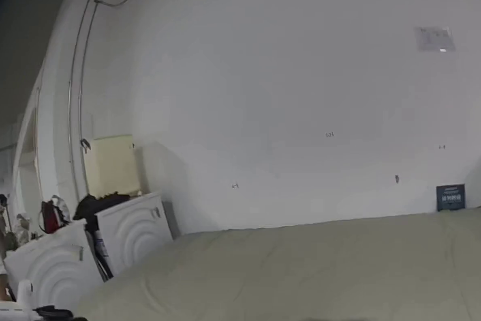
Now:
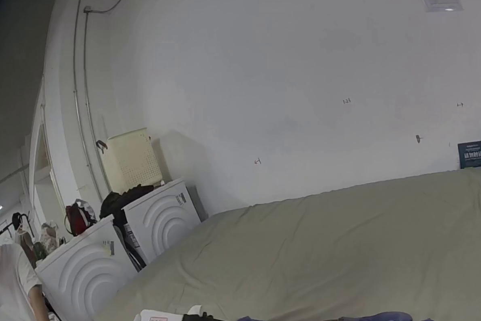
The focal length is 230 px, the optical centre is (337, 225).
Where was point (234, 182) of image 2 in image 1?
[210, 203]
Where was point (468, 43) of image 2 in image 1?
[456, 86]
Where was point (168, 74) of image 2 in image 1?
[160, 83]
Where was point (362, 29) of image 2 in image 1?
[354, 63]
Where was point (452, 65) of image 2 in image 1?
[437, 107]
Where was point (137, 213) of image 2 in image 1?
[109, 221]
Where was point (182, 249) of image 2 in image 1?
[149, 266]
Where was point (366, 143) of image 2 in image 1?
[345, 179]
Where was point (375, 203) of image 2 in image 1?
[347, 243]
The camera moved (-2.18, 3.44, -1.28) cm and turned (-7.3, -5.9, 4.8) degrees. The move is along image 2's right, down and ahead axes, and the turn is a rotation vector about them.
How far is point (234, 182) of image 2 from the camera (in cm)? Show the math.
Same point in image 1: (210, 203)
Lens distortion: too large to triangulate
Depth: about 149.7 cm
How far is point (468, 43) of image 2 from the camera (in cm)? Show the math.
Same point in image 1: (456, 86)
Lens distortion: too large to triangulate
Depth: about 84.7 cm
